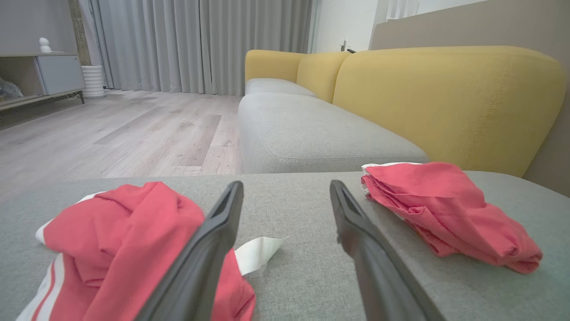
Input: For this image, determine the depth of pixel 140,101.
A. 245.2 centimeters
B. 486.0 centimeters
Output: A.
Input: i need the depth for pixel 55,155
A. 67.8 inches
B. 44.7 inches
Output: B.
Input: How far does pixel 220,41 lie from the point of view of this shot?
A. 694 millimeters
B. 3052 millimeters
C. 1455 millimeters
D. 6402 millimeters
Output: B.
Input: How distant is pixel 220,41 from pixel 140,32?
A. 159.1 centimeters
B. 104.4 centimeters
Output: B.
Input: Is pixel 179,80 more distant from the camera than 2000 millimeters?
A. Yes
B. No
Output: A.
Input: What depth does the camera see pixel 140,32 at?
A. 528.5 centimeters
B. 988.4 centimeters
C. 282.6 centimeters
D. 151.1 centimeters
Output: C.
